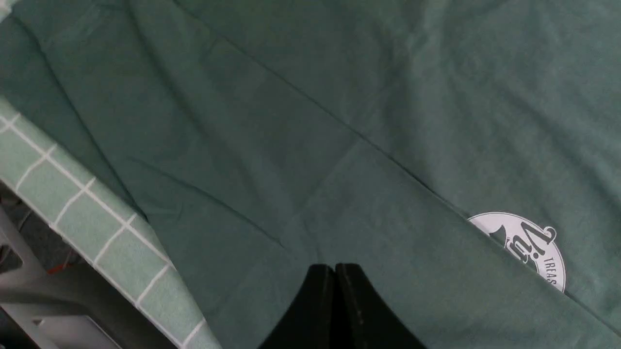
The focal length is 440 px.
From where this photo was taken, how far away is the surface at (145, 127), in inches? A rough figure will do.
Depth: 14 in.

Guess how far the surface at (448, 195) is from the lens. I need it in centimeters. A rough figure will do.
That's 31 cm.

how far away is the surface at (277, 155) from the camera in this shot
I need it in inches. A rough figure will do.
13 in or so.

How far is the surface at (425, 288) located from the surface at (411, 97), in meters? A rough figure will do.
Somewhere around 0.14 m.

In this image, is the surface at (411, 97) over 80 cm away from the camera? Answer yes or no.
No.

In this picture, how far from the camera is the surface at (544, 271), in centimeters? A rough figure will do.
It's roughly 29 cm from the lens.

